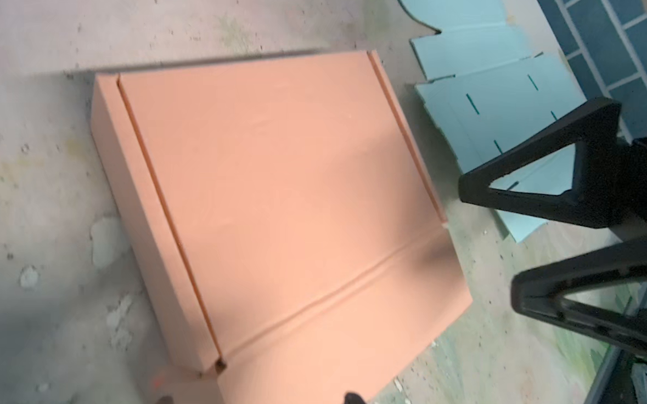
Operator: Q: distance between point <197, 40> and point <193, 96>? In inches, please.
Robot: 3.1
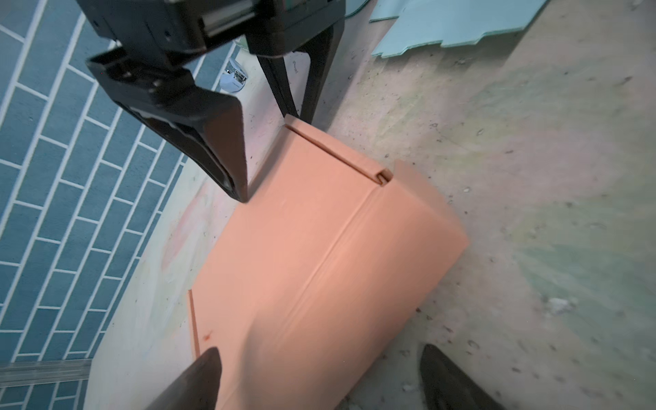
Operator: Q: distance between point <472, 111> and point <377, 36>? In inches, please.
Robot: 4.6
